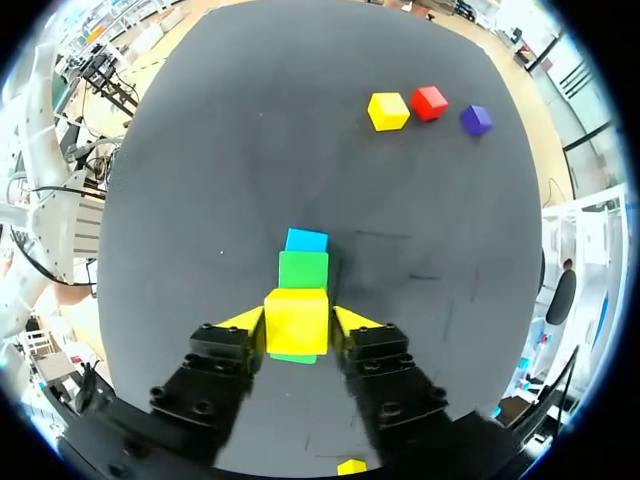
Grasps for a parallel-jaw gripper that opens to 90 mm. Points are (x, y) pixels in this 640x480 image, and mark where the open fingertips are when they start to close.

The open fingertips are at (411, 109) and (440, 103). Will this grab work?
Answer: Yes

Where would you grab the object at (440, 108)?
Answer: [[408, 109], [447, 110]]

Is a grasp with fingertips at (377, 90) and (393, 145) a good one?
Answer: Yes

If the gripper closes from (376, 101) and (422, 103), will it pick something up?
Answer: No

